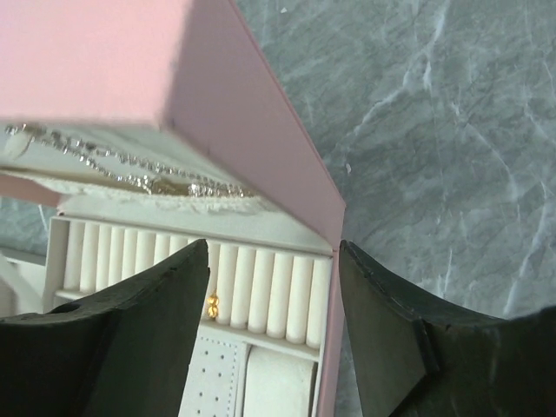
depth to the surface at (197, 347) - 23.9 centimeters
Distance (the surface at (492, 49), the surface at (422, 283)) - 18.2 centimeters
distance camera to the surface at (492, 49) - 25.0 centimeters
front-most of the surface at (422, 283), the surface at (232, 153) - The surface at (232, 153)
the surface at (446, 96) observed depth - 25.9 centimeters
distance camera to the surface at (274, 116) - 8.4 centimeters
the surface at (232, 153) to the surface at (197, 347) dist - 21.1 centimeters
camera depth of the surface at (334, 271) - 21.1 centimeters
